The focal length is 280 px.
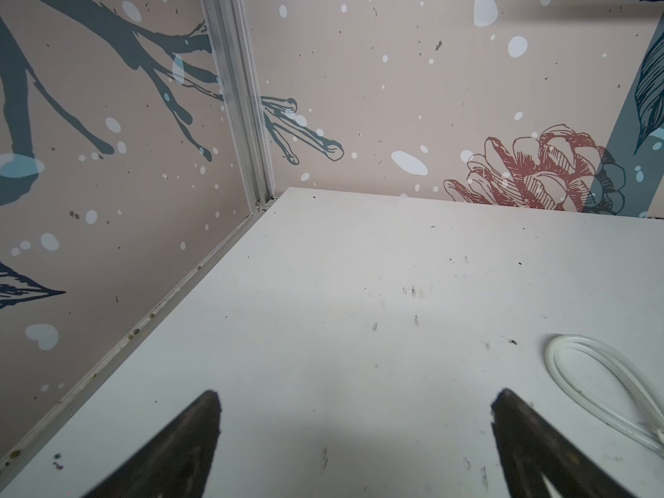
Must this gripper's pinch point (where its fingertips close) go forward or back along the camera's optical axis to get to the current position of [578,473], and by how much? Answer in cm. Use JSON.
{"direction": "back", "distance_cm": 3.7}

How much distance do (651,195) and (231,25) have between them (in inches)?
26.14

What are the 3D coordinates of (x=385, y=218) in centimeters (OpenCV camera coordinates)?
(8.2, -4.3, 41.4)

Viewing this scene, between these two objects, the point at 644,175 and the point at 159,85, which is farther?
the point at 644,175

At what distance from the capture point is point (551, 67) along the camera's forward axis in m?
0.345

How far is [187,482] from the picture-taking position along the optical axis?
8.5 centimetres

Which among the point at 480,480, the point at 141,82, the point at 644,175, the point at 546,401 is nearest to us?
the point at 480,480

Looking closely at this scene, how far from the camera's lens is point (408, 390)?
0.212 metres

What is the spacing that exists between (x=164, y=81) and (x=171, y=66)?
0.075 feet

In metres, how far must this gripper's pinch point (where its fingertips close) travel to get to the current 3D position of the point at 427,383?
0.146

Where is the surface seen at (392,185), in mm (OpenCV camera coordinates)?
(108, -105, 484)

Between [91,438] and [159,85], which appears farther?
[159,85]

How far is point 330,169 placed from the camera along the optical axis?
1.644 ft

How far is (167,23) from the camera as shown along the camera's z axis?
34.4 centimetres

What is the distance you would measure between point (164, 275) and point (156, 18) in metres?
0.281

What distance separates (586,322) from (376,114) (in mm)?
367

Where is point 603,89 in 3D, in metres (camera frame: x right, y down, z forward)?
(0.366, -0.201, 0.341)

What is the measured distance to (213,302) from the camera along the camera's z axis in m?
0.302

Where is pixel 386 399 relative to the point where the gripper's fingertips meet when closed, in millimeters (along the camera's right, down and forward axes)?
(35, 56, 114)

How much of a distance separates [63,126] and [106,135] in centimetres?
3.6

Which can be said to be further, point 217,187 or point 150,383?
point 217,187

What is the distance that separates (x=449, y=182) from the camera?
17.91 inches

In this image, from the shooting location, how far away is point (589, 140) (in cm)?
37.2

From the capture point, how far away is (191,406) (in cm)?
8.8

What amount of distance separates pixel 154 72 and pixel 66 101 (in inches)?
4.06

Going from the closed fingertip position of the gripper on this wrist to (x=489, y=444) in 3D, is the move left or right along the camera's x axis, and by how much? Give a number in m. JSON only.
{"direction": "right", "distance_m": 0.097}

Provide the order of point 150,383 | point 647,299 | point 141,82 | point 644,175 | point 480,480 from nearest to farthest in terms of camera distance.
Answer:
point 480,480, point 150,383, point 647,299, point 141,82, point 644,175
